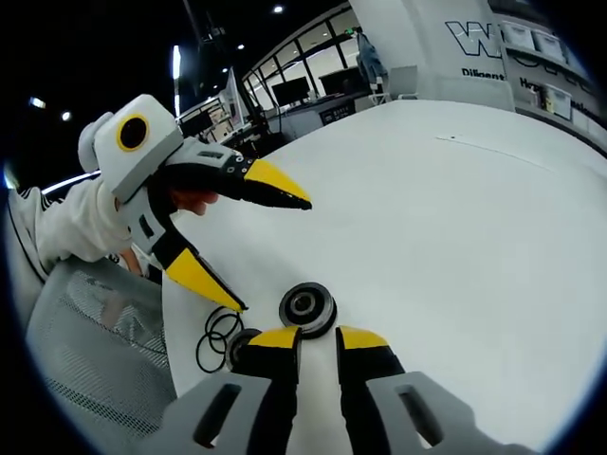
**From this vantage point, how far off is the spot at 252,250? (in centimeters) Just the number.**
24.1

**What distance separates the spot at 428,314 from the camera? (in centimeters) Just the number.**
11.6

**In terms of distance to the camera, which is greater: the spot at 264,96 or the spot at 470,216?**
spot at 264,96

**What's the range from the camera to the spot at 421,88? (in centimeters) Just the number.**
142.9

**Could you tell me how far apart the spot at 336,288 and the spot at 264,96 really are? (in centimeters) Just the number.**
496.3

